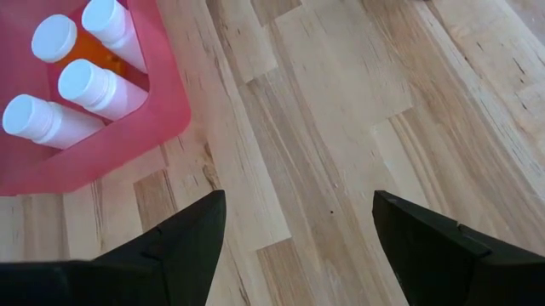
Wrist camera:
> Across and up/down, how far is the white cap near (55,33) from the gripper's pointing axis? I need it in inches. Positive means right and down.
(-8.3, -2.8)
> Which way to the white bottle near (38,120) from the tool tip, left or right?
left
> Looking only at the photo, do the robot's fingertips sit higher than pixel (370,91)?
no
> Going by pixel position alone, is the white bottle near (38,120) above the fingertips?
yes
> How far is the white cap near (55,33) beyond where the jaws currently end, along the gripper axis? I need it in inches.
6.7
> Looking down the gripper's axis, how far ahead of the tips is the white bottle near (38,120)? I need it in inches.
5.0
